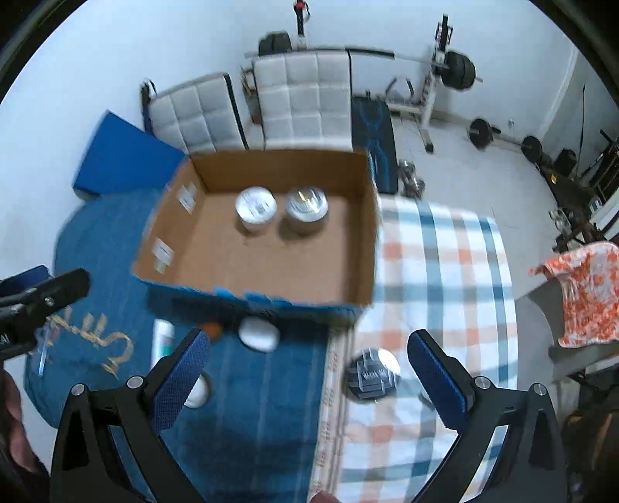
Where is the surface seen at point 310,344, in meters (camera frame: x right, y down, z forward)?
(0.004, 0.117, 0.327)

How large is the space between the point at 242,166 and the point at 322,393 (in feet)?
1.281

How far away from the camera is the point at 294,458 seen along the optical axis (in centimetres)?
25.6

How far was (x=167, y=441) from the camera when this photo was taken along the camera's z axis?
0.858 feet

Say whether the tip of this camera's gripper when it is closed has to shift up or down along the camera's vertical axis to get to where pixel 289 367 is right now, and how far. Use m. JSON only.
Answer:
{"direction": "down", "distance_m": 0.112}

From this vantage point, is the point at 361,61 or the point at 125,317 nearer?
the point at 125,317

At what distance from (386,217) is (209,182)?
34.7cm

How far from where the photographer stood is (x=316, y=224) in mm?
372

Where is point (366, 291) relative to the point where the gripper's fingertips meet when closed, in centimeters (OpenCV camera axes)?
(6.9, -0.2, 15.1)

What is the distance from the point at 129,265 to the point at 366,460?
55.8cm

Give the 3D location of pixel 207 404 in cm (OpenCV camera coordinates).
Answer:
(-15.3, 21.7, 29.4)

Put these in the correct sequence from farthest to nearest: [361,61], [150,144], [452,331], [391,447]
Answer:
1. [361,61]
2. [150,144]
3. [452,331]
4. [391,447]

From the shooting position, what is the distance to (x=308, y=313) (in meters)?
0.277

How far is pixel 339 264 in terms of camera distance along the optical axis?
371mm

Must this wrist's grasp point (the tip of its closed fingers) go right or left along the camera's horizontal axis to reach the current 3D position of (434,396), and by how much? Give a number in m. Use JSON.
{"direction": "right", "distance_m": 0.049}

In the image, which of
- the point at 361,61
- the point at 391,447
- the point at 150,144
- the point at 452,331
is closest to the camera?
the point at 391,447

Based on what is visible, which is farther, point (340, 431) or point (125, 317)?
point (125, 317)

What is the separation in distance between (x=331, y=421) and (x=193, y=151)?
1058 millimetres

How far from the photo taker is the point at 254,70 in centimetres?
68.8

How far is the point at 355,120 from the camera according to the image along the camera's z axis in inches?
54.47

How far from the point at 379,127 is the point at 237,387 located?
1601 millimetres

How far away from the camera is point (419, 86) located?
1.381 metres

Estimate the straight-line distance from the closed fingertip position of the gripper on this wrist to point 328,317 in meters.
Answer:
0.166

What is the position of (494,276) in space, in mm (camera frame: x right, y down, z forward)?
(344, 26, 340)

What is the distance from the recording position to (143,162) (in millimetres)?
656

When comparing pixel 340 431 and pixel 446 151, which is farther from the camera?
pixel 446 151

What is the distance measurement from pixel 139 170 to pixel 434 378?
941 millimetres
